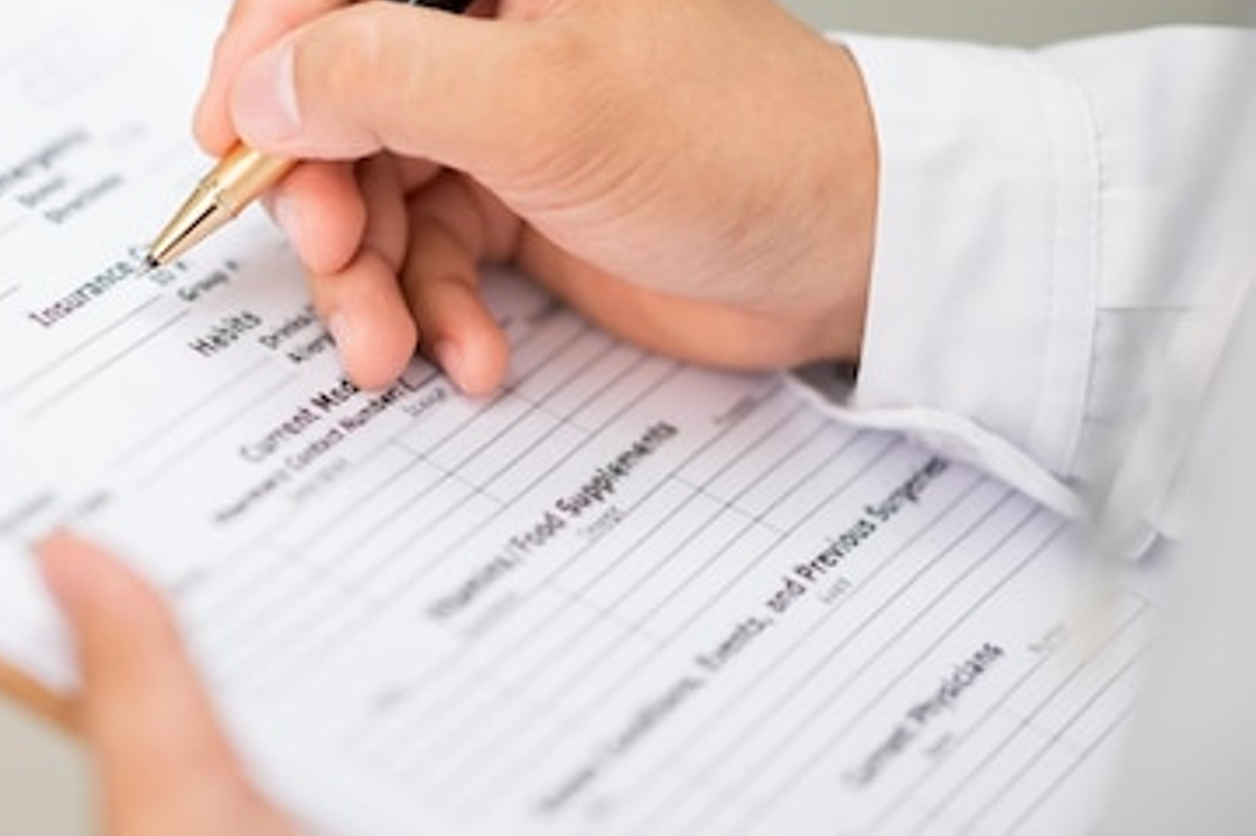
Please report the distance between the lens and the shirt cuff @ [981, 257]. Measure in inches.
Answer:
The shirt cuff @ [981, 257] sits about 24.7 inches away.
